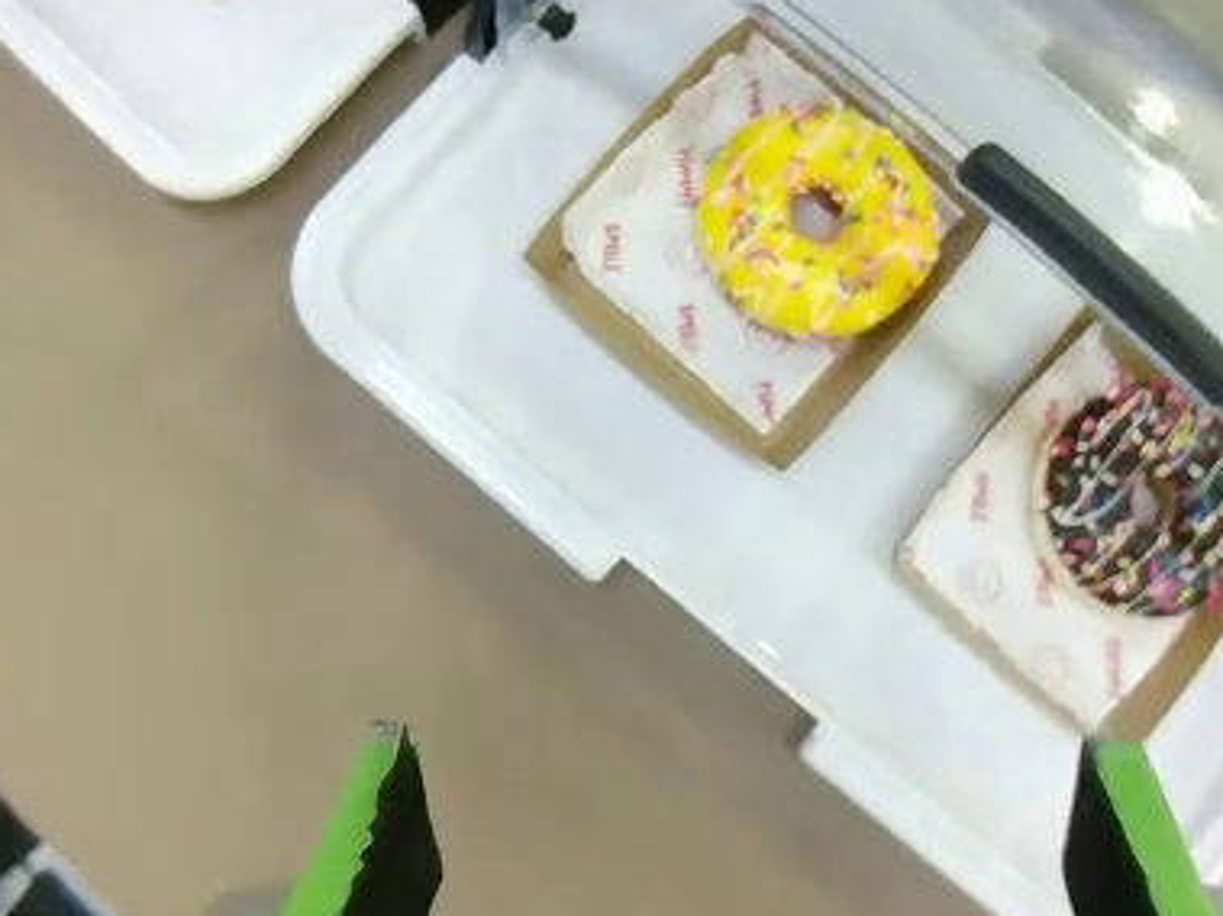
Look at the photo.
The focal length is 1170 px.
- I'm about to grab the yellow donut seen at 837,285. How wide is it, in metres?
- Maybe 0.091 m.
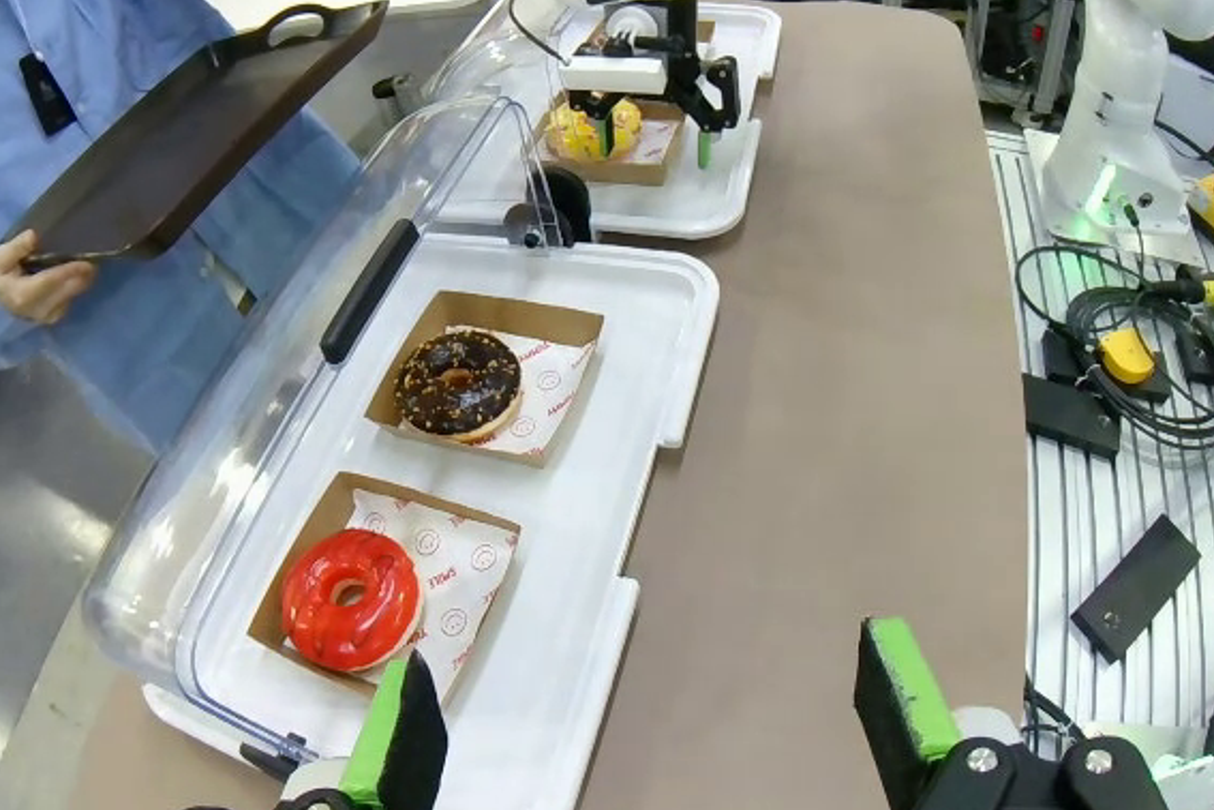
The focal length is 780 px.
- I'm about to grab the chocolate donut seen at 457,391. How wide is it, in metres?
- Maybe 0.089 m.
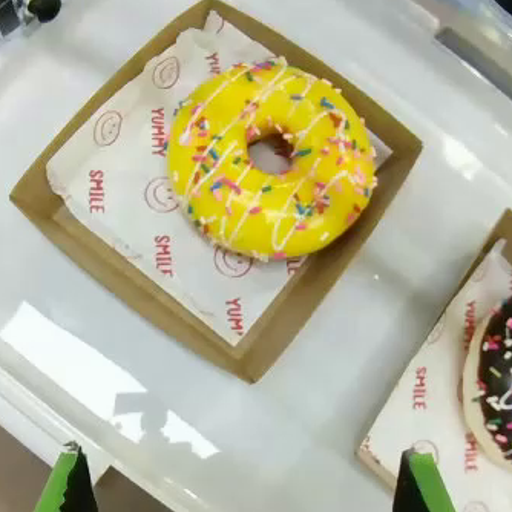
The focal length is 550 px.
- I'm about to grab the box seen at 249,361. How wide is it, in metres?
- Maybe 0.134 m.
